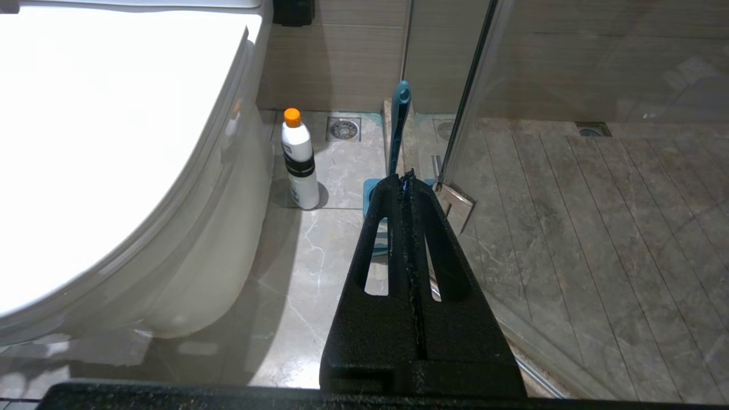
- Work out which of the surface at (118,218) and the marbled floor at (307,250) is closer to the camera.
= surface at (118,218)
- Identify the one closer to the camera: the surface at (184,49) or the surface at (512,109).
= surface at (512,109)
- Which is closest to the camera between the surface at (51,234) and the surface at (143,128)?
= surface at (51,234)
- Find the distance between the surface at (170,175) and the camera. I need it in cm.
= 38.9
